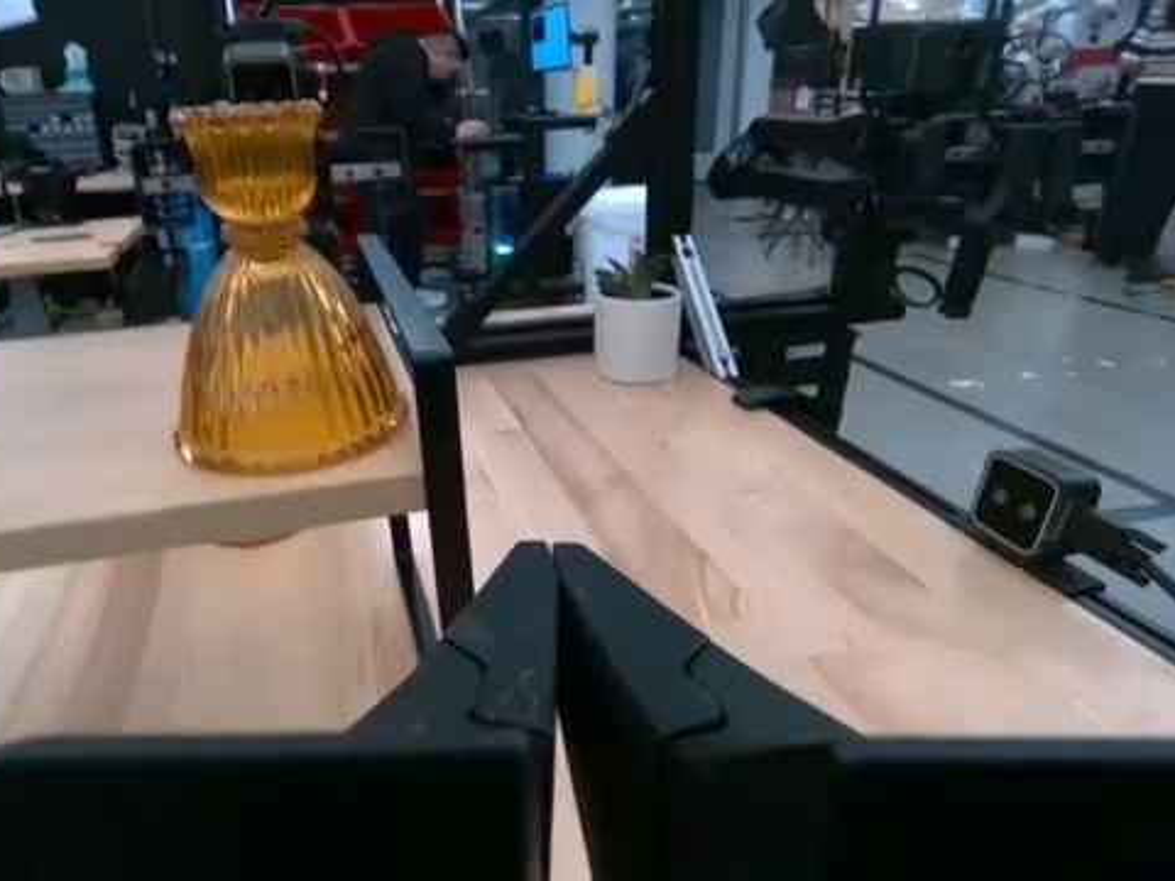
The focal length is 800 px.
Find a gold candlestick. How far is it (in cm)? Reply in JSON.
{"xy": [292, 402], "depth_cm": 21.1}
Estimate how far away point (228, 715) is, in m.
0.34
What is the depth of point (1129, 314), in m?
3.59
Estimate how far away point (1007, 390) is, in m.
2.80
